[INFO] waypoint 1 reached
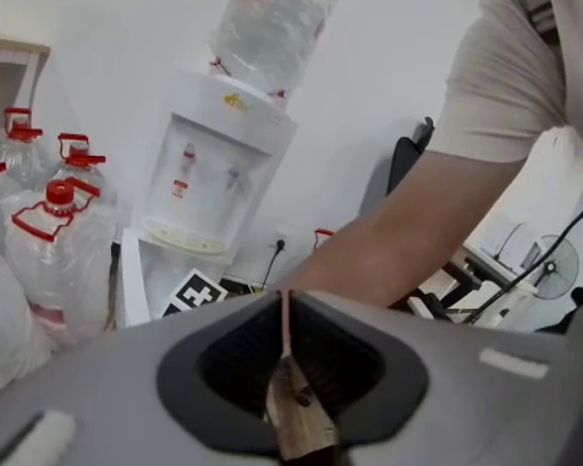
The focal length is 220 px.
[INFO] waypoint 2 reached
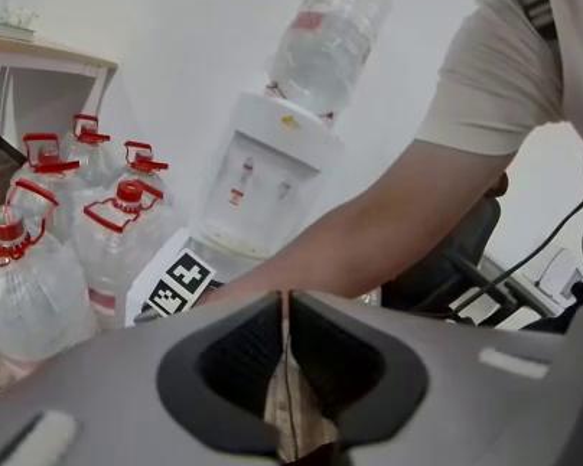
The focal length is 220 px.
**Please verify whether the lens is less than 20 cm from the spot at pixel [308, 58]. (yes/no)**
no

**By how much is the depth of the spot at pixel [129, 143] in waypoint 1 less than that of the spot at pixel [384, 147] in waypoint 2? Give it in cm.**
20.6

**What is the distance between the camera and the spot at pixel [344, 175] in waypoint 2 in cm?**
83.0

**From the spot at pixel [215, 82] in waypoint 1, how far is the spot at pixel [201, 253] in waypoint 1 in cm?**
41.0

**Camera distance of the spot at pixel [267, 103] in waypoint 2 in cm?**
44.1

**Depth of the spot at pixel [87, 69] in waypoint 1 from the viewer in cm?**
41.4

